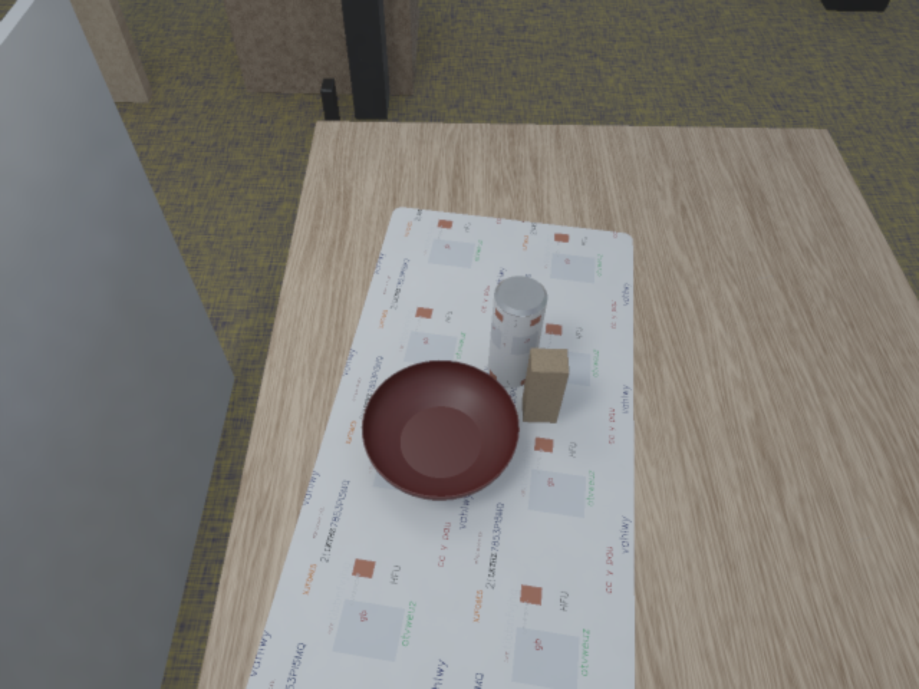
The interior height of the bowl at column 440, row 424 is 3.5 cm.
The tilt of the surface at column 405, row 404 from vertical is 63 degrees.
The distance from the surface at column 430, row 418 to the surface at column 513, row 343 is 12.4 cm.
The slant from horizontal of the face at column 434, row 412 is 2 degrees.
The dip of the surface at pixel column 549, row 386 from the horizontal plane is 90 degrees.
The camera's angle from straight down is 37 degrees.
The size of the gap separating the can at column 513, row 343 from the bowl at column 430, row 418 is 1.6 cm.
